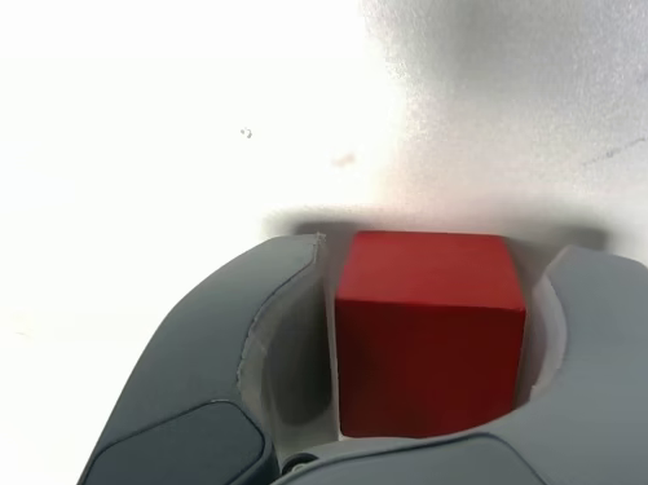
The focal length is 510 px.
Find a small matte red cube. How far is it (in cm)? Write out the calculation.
Location: (428, 304)
Opposite edges: (336, 334), (521, 334)
Span in pixels = 521 - 336 = 185 px
Real span: about 3.9 cm
Distance from the camera = focal length * real span / span in pixels = 510 * 3.9 / 185 = 10.8 cm
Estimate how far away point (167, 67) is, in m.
0.13
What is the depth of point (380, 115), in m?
0.13
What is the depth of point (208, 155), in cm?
14.2
